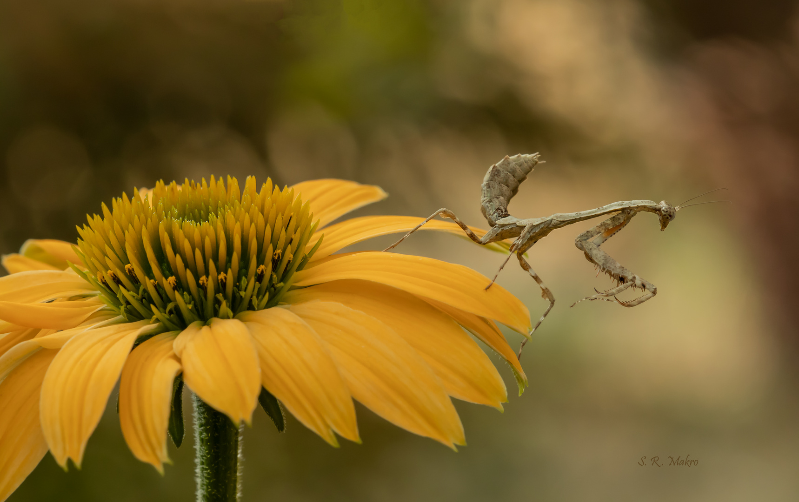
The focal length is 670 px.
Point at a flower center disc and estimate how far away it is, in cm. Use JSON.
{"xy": [197, 251], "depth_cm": 7.9}
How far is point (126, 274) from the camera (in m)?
0.08
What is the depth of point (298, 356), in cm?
6.7
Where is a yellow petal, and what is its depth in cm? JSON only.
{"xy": [423, 283], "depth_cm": 7.8}
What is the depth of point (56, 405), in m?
0.07
